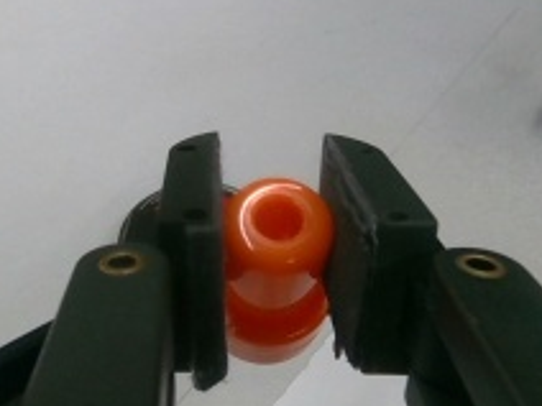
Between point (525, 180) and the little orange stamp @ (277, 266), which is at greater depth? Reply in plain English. The more distant is point (525, 180).
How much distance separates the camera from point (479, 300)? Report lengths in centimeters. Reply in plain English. Estimated at 7.0 centimetres.
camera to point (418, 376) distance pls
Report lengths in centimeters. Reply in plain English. Point (418, 376) sits about 8.3 centimetres away.
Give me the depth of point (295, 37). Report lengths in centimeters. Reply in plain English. Its depth is about 36.2 centimetres.
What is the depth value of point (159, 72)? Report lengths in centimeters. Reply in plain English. Its depth is about 31.4 centimetres.
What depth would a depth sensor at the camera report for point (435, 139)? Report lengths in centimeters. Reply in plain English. Roughly 31.4 centimetres from the viewpoint.
